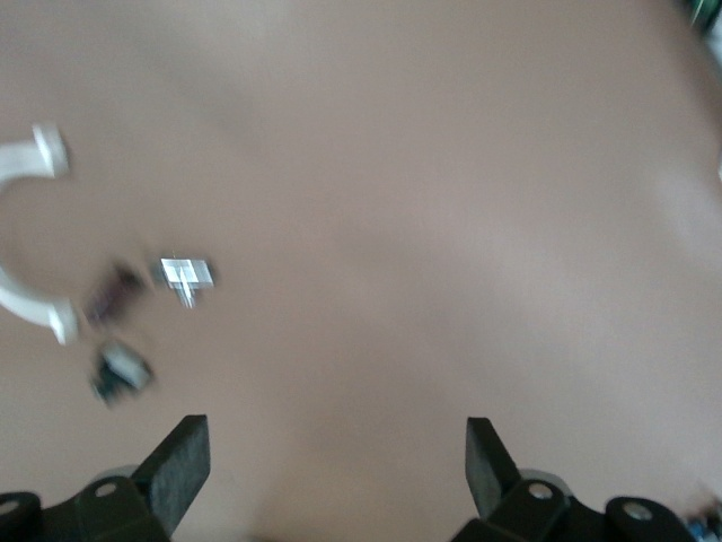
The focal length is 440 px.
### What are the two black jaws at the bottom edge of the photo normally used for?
Gripping and picking up objects

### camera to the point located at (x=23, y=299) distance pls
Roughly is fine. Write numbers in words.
forty-four centimetres

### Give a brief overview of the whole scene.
A plain, beige-pink surface fills most of the view, with the black jaws of a gripper reaching in from the bottom. On the left are white curved pieces, a shiny T-shaped item and a couple of small dark, blurry objects. Parts of other items peek in at the right edge.

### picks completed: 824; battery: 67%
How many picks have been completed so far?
So far, 824 picks have been completed.

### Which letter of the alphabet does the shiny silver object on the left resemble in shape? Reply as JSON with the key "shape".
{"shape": "T"}

